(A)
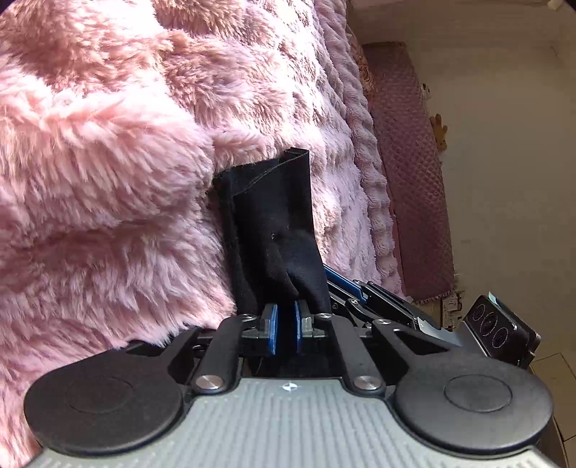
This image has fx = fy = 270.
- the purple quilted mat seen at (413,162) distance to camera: 171.5 cm
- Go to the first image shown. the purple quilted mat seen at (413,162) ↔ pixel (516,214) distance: 110.1 cm
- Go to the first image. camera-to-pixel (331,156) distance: 34.9 cm
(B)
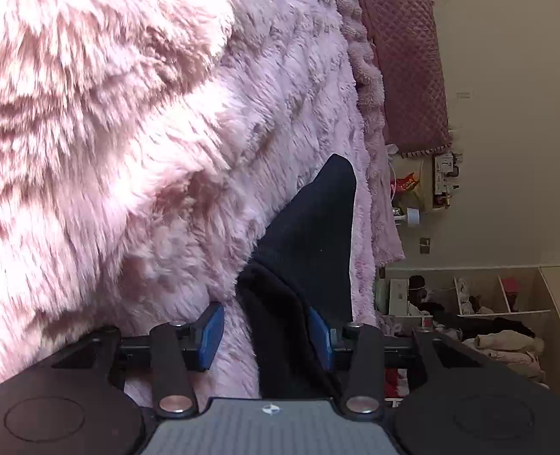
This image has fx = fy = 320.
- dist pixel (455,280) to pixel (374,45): 203.8 cm
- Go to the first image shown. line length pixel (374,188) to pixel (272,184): 64.2 cm
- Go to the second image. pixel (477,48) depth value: 162.0 cm
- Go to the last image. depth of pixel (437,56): 159.7 cm
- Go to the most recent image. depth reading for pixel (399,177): 196.6 cm
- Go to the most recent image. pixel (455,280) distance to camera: 249.8 cm
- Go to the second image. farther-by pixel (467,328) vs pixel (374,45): 48.7 cm
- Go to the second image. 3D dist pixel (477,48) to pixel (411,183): 113.4 cm
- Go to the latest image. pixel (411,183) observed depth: 186.8 cm
